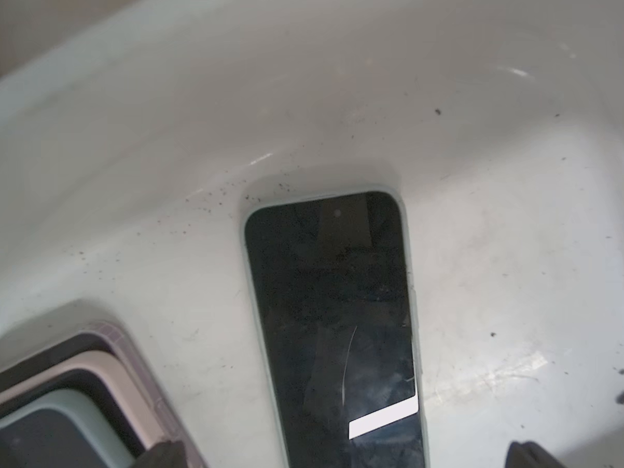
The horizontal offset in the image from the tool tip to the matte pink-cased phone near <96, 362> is 10.4 cm left.
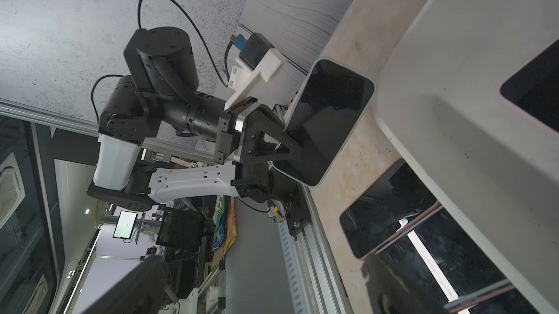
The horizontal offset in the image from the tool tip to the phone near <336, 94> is 8.0 cm right.
